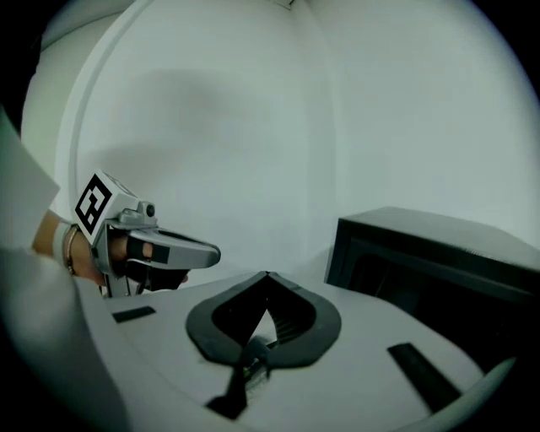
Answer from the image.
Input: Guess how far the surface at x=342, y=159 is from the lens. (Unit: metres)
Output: 0.439 m
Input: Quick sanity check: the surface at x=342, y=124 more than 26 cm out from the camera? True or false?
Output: True
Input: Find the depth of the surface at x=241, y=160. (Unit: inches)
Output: 16.6 in
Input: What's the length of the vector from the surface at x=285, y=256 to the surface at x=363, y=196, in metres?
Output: 0.422 m
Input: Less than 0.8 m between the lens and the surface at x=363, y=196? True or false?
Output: True
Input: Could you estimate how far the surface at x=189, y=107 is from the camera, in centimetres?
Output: 30.0 cm
